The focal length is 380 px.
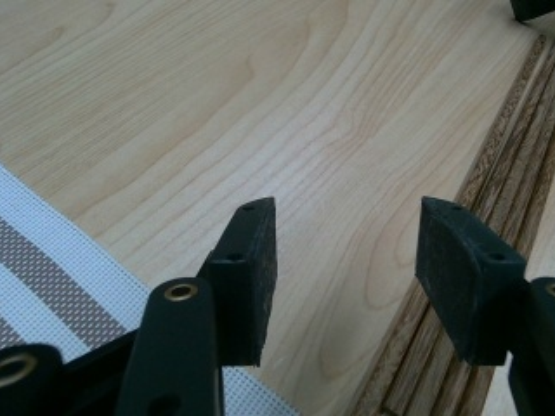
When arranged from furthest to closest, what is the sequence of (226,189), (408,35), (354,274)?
1. (408,35)
2. (226,189)
3. (354,274)

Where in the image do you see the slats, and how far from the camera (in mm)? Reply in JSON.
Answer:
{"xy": [505, 163], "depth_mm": 167}

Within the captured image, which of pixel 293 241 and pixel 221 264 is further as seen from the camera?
pixel 293 241

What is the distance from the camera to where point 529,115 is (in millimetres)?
184

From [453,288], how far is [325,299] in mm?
65

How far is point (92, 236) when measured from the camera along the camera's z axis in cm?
15.3

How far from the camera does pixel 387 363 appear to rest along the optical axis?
0.124 m

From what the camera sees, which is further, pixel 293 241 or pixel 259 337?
pixel 293 241

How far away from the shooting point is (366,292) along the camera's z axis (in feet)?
0.456

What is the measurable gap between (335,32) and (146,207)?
0.150 meters

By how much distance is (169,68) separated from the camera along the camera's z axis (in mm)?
204

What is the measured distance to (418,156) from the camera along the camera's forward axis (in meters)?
0.173

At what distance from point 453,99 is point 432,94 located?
0.037 ft

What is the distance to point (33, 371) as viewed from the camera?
5.6cm

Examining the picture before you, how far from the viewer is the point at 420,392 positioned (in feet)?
0.388

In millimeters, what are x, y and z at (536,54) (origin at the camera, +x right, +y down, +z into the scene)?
(155, -92, 210)

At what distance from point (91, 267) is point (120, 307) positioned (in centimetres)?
2.1

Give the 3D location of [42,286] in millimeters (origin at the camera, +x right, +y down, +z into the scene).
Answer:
(-84, 28, 142)
